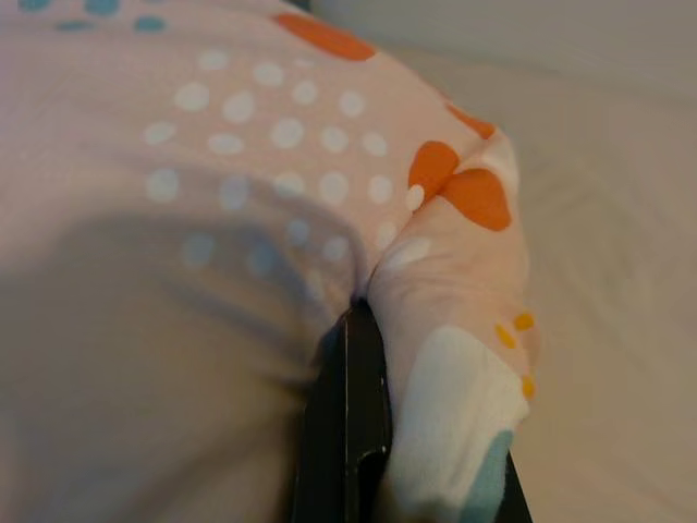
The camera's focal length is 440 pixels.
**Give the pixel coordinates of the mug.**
no mug visible

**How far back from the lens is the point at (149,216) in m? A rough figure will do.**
0.09

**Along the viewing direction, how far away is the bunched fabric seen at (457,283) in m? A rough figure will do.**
0.09

